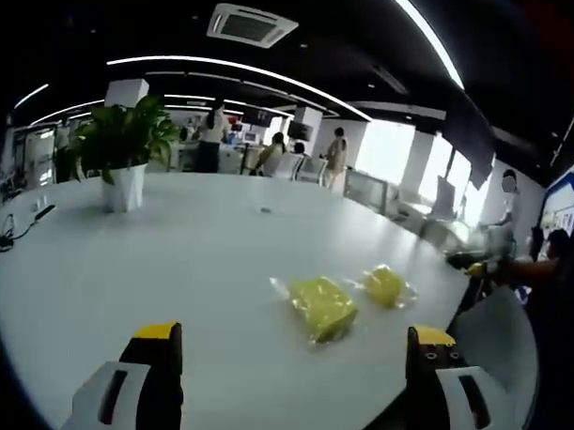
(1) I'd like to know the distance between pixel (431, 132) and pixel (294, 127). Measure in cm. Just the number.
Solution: 309
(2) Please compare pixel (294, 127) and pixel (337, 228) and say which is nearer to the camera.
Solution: pixel (337, 228)
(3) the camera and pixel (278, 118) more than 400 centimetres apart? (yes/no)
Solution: Yes
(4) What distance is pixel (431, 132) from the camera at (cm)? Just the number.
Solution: 331
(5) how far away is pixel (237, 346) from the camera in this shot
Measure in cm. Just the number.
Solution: 19
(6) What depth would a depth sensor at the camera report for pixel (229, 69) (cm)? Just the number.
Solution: 373
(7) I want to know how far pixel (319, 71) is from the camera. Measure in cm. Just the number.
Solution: 323
